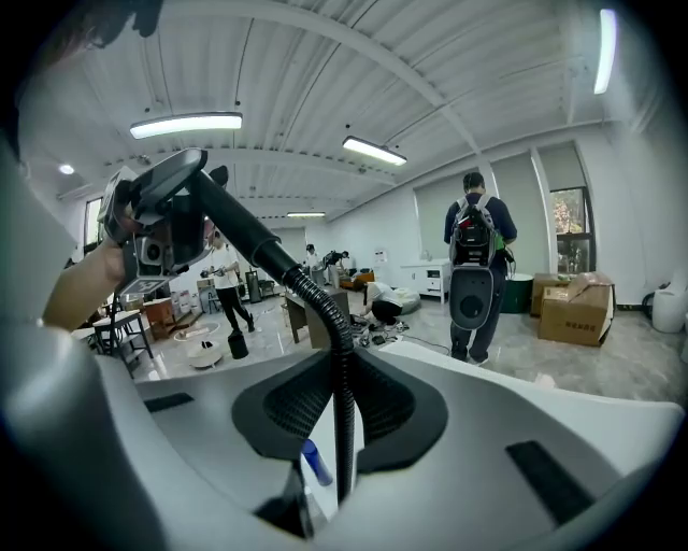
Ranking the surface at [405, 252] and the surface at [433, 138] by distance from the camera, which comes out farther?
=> I'd go with the surface at [405, 252].
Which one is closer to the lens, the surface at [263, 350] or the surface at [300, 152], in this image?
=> the surface at [263, 350]
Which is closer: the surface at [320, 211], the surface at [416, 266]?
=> Closer: the surface at [416, 266]
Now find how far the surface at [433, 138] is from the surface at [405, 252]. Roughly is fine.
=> roughly 2.5 m
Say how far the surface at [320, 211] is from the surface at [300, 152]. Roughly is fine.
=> Best guess: 2.7 m.
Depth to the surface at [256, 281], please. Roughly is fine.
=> It's about 4.7 m away.
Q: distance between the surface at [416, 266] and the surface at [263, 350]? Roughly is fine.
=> It's about 3.0 m.
